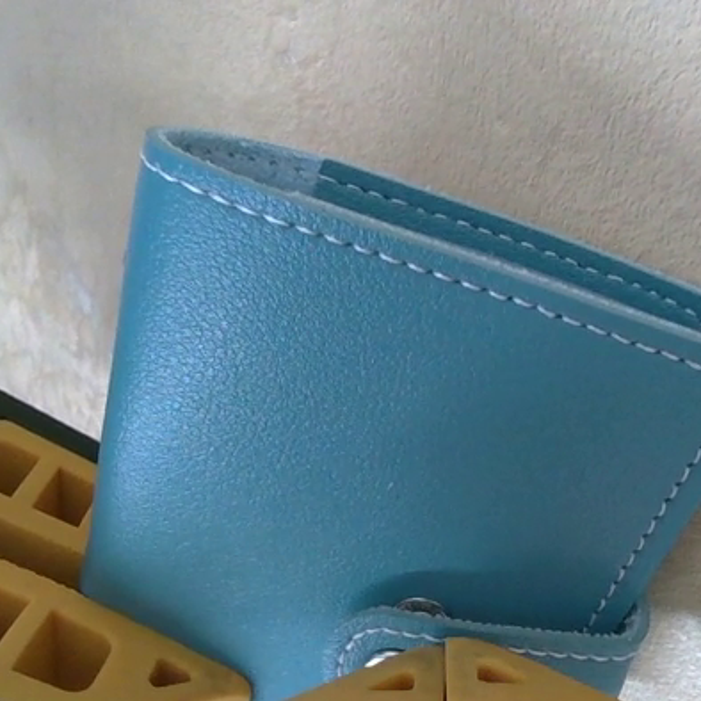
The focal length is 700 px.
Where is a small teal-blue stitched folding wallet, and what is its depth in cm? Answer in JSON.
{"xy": [386, 395], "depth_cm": 7.9}
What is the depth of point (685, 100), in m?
0.085
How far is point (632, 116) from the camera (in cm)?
9.0
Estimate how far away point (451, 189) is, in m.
0.110
